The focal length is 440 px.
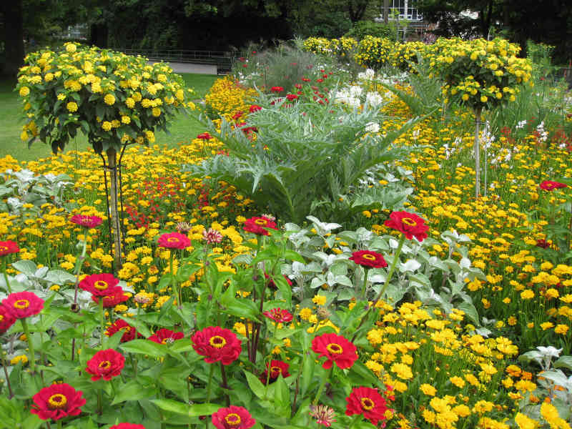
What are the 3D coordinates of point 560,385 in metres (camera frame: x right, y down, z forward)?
(1.12, 0.69, 1.80)

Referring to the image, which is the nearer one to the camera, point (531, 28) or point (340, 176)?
point (340, 176)

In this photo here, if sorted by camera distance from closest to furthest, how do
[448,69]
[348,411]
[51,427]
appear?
[348,411]
[51,427]
[448,69]

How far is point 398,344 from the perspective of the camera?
74.5 inches

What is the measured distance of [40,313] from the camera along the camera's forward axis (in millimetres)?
1346

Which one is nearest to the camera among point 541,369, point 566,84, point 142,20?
point 541,369

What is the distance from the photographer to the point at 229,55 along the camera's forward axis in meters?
24.2

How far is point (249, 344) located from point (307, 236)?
75.7 inches

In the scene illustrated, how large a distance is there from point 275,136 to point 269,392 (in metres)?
2.43

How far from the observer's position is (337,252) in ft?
9.68

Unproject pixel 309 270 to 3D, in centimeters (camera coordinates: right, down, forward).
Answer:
(14, 33, 260)

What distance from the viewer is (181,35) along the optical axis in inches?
1006

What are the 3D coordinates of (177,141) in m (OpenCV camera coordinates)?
(-1.83, -1.23, 7.46)

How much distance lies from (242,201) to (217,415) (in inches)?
124

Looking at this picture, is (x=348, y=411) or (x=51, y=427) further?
(x=51, y=427)

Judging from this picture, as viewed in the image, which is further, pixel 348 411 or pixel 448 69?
pixel 448 69

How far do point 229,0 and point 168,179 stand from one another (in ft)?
70.0

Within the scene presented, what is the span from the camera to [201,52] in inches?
1004

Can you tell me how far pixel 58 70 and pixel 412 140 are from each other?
15.2ft

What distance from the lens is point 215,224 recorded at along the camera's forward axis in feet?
9.54

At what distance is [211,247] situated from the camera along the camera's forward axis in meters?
3.12

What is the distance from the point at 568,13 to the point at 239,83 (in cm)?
1394

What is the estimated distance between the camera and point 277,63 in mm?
10250
